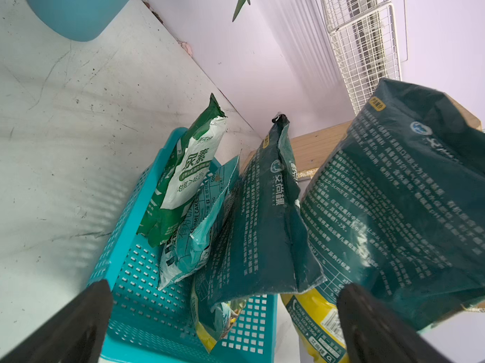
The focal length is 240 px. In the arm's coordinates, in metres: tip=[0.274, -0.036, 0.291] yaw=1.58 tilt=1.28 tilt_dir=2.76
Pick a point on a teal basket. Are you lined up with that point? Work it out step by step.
Teal basket: pixel (164, 352)
Spot straight below the gripper: (8, 324)
Error right in the picture ≈ 0.127 m
Error up in the picture ≈ -0.022 m
Picture right, in the arm's axes = (cos(yaw), sin(yaw)) = (cos(1.58), sin(1.58)) = (-0.009, 1.000)
Picture up, in the arm's axes = (-sin(yaw), cos(yaw)) = (-1.000, -0.009)
Move = error right · picture right + error up · picture up = 0.127 · (-0.009, 1.000) + (-0.022) · (-1.000, -0.009) = (0.021, 0.127) m
New position = tip + move = (0.274, -0.036) + (0.021, 0.127) = (0.295, 0.091) m
Distance to move = √(0.021² + 0.127²) = 0.129 m
Lined up (within 0.02 m)? 0.129 ≥ 0.02, so no
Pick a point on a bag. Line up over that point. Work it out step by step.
Bag: pixel (185, 169)
Spot straight below the gripper: (8, 324)
Error right in the picture ≈ 0.069 m
Error up in the picture ≈ 0.142 m
Picture right, in the arm's axes = (cos(yaw), sin(yaw)) = (cos(1.58), sin(1.58)) = (-0.009, 1.000)
Picture up, in the arm's axes = (-sin(yaw), cos(yaw)) = (-1.000, -0.009)
Move = error right · picture right + error up · picture up = 0.069 · (-0.009, 1.000) + 0.142 · (-1.000, -0.009) = (-0.143, 0.068) m
New position = tip + move = (0.274, -0.036) + (-0.143, 0.068) = (0.131, 0.032) m
Distance to move = √((-0.143)² + 0.068²) = 0.158 m
Already lined up (within 0.02 m)? 0.158 ≥ 0.02, so no
